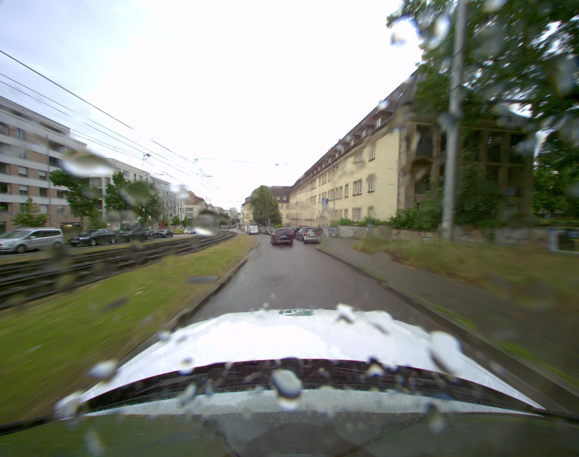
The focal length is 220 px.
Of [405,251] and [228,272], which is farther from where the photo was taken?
[405,251]

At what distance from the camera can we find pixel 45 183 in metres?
38.0

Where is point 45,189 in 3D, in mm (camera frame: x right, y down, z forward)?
(-43753, -6641, 38207)

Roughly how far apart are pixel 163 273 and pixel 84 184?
1023 inches

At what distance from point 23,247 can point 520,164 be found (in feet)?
145

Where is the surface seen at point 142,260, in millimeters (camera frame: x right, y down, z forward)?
(-7319, 1613, 10511)

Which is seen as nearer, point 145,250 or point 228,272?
point 228,272

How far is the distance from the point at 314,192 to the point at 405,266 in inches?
1887

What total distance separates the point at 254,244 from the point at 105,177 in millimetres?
59500

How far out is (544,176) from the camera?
44.1 meters

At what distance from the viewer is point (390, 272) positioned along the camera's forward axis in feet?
20.0

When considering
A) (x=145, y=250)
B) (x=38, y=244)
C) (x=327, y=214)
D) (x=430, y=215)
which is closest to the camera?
(x=430, y=215)

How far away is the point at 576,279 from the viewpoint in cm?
381

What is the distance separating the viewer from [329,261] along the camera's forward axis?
30.4 feet

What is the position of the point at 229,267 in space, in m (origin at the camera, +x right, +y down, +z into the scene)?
(-2.23, 1.39, 7.56)

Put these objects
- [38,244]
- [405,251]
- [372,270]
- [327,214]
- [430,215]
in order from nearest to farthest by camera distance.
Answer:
[372,270]
[405,251]
[430,215]
[38,244]
[327,214]

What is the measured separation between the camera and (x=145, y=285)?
509 centimetres

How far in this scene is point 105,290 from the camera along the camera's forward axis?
16.1 feet

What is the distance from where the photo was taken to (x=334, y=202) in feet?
129

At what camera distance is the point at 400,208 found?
17.3m

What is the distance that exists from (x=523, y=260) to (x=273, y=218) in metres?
63.1

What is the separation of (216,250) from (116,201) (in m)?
26.4
